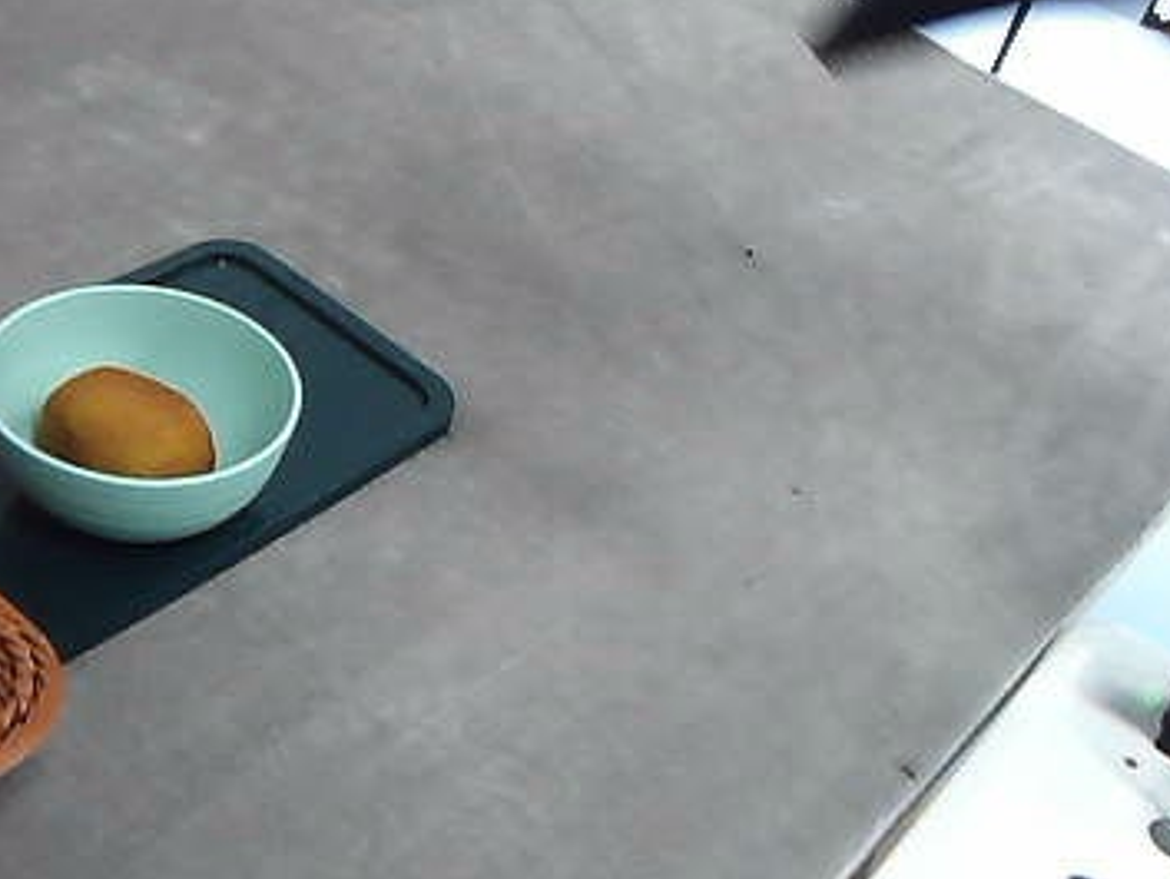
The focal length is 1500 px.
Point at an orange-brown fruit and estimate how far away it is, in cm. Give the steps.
Position in the image: (127, 426)
Opposite edges: (48, 399), (218, 456)
Size in the image = sqrt((218 - 48)^2 + (456 - 399)^2) = 179 px
Actual size: about 6.8 cm
Distance from the camera = focal length * actual size / size in the image = 1500 * 6.8 / 179 = 57.0 cm
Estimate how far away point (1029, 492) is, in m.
0.741
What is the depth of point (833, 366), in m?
0.785
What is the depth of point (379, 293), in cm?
74.9
